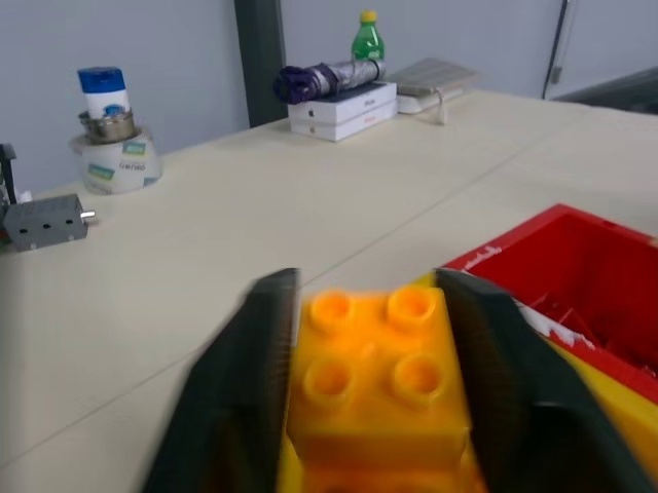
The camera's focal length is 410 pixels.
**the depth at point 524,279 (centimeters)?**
24.7 cm

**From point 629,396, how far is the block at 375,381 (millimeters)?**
118 mm

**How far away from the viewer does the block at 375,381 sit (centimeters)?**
7.4 cm

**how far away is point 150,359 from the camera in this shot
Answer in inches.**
10.4 in

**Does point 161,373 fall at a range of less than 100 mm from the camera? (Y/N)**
N

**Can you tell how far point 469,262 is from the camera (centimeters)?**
21.2 cm

